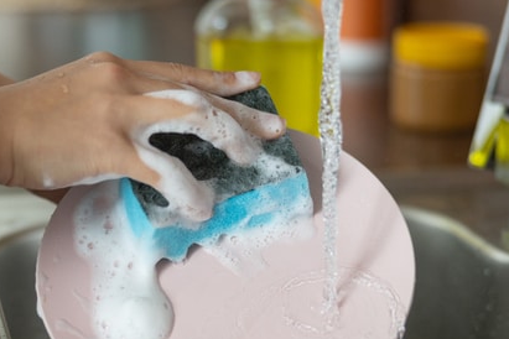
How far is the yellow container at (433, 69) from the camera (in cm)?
115.5
